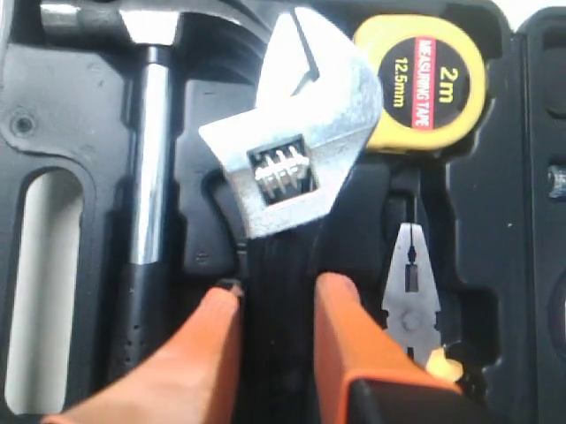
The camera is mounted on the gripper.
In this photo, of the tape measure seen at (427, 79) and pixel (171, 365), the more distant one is the tape measure seen at (427, 79).
